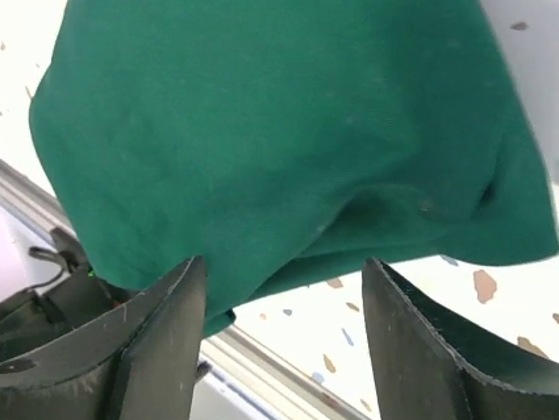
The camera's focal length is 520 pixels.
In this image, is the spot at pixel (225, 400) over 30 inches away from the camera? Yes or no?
No
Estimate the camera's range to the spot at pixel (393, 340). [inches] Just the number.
4.2
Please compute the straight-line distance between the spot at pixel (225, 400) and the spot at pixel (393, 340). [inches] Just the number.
18.6
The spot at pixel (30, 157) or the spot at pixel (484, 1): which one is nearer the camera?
spot at pixel (484, 1)
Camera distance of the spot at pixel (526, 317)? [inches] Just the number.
9.3
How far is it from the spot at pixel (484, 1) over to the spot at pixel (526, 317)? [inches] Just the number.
5.6
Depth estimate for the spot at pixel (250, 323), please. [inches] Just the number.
16.7
